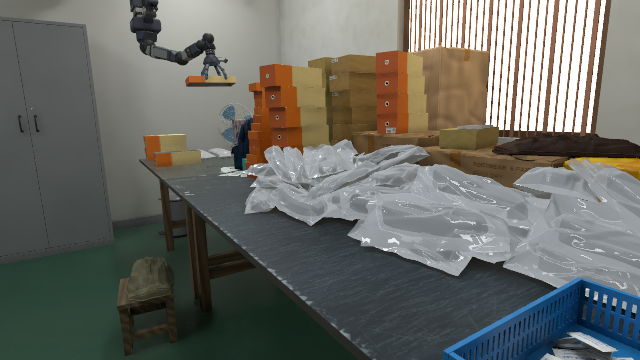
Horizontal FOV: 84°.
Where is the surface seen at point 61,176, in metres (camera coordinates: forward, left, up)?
(2.846, 2.053, 0.028)

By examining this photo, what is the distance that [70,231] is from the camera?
293.2 centimetres

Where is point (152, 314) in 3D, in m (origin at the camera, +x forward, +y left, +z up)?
(2.001, 0.935, -0.751)

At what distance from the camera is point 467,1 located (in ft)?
7.198

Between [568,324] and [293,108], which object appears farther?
[293,108]

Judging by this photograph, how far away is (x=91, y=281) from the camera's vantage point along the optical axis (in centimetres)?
241.8

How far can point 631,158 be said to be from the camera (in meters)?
1.040

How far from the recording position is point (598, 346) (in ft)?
1.428

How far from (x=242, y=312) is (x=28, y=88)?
233.4 centimetres

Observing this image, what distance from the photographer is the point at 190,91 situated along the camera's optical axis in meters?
3.695

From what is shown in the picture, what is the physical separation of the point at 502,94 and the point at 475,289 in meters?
1.750

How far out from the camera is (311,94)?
1678 mm

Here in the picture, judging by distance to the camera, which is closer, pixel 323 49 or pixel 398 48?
pixel 398 48

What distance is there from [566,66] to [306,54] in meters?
2.453

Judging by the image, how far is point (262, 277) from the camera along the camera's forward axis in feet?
7.966

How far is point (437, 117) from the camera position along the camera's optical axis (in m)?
1.863

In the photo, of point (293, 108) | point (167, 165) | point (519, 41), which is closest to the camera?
point (293, 108)

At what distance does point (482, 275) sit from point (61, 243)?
10.776ft

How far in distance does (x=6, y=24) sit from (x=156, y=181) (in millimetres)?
1668

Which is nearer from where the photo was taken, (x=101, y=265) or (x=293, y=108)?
(x=293, y=108)

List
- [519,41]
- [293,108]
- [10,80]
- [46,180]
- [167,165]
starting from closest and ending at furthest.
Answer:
[293,108], [519,41], [167,165], [10,80], [46,180]

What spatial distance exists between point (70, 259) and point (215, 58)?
1.970 m

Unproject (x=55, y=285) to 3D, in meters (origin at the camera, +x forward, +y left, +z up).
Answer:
(2.371, 1.749, -0.698)
